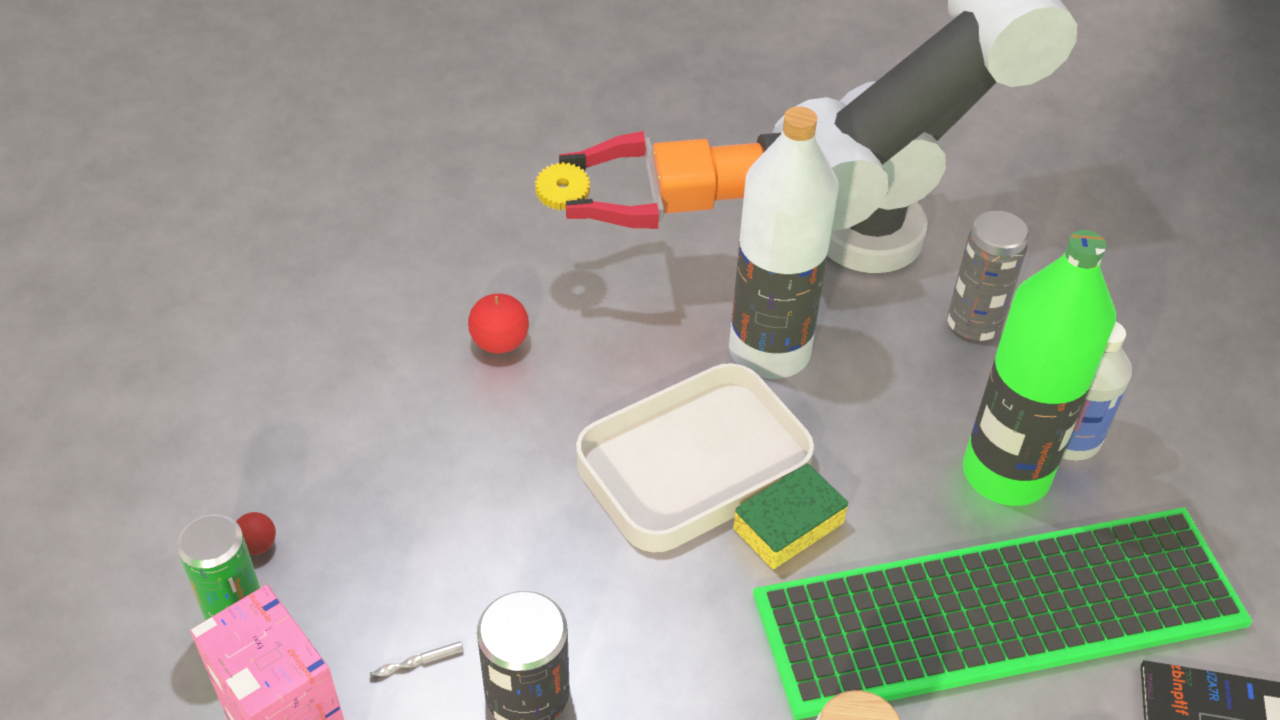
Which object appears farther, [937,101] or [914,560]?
[937,101]

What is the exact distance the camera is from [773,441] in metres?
1.413

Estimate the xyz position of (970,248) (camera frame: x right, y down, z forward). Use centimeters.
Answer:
(33.8, -11.4, 143.5)

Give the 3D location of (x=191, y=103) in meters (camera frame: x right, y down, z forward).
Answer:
(-0.561, -0.321, 1.757)

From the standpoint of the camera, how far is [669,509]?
135.5cm

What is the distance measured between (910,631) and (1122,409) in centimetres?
37.8

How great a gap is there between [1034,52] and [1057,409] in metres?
0.380

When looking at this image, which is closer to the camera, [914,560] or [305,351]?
[914,560]

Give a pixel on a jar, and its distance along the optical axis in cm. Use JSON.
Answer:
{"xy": [988, 275], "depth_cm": 143.6}

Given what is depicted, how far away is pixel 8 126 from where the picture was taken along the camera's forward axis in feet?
5.644

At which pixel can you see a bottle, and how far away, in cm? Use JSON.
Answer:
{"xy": [783, 251], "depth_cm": 133.5}

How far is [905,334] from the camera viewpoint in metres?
1.519

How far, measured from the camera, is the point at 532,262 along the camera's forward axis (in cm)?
158.1

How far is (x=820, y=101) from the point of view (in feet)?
4.815

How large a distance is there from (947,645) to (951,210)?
0.599 metres

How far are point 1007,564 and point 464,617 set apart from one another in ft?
1.654

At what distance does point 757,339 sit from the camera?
1434 millimetres

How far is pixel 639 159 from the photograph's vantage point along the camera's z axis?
1.703 meters

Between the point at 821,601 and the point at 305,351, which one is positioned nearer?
the point at 821,601
